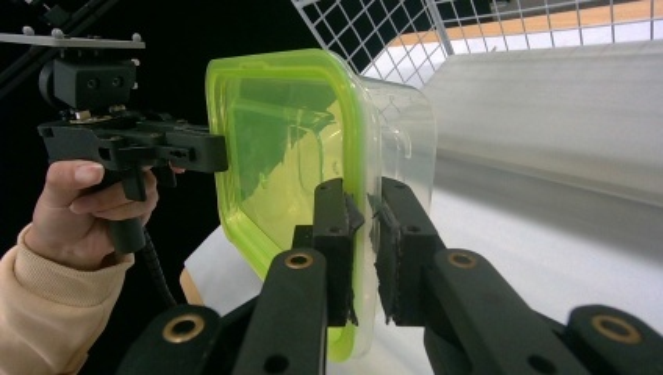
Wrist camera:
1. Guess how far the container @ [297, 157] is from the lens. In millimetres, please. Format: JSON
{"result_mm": 184}
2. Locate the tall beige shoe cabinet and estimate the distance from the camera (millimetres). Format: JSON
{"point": null, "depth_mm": null}
